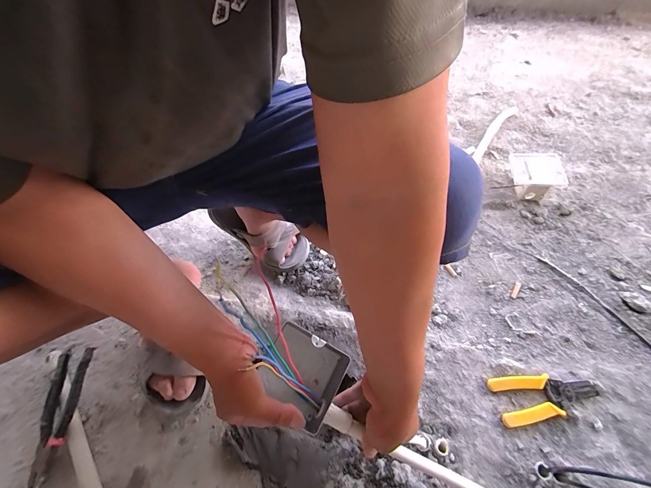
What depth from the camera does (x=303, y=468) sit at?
0.415 m

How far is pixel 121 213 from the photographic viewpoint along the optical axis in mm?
288

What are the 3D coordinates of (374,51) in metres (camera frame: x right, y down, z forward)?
(0.022, -0.087, 0.131)

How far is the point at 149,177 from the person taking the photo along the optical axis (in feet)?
0.901

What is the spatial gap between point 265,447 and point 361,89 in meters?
0.480

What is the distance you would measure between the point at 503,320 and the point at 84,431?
2.321 feet

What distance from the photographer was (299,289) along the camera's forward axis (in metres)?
0.596

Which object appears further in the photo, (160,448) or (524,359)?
(524,359)

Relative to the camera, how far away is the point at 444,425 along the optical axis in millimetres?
435

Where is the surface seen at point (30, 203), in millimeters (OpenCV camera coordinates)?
(-226, -31, 224)

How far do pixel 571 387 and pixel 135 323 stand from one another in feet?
1.943

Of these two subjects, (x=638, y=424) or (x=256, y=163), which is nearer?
(x=256, y=163)

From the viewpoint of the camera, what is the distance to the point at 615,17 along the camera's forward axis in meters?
1.257

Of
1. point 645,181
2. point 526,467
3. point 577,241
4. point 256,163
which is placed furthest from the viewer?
point 645,181

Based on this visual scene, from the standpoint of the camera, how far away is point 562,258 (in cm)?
59.9

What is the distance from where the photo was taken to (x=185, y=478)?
411mm

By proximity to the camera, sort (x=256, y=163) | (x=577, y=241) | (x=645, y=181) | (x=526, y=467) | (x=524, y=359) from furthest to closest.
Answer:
(x=645, y=181)
(x=577, y=241)
(x=524, y=359)
(x=526, y=467)
(x=256, y=163)

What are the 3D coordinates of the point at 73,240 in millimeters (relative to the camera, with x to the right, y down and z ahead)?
(-212, -3, 246)

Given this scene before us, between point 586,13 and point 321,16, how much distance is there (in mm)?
1905

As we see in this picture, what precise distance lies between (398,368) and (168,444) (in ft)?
1.284

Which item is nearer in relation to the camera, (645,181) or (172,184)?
(172,184)

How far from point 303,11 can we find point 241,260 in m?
0.557

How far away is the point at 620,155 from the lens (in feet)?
2.509
